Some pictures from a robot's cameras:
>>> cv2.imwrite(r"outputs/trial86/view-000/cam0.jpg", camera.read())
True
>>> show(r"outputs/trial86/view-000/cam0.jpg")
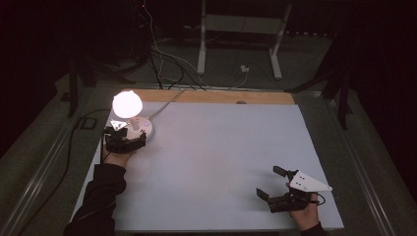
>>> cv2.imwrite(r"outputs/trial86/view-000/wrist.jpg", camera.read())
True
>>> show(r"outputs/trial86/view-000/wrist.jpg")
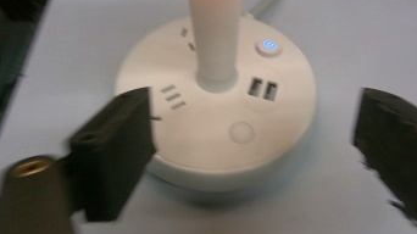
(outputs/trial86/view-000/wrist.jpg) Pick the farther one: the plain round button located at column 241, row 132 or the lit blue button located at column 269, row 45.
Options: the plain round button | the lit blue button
the lit blue button
